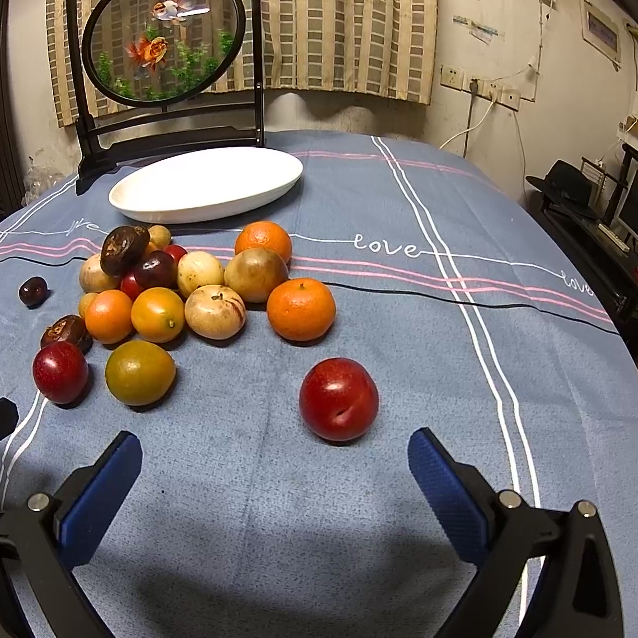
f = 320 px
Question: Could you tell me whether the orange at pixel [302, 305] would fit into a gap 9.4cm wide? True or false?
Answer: True.

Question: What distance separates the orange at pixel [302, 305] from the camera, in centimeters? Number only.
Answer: 19.5

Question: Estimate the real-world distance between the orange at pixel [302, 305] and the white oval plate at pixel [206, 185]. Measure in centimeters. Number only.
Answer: 31.2

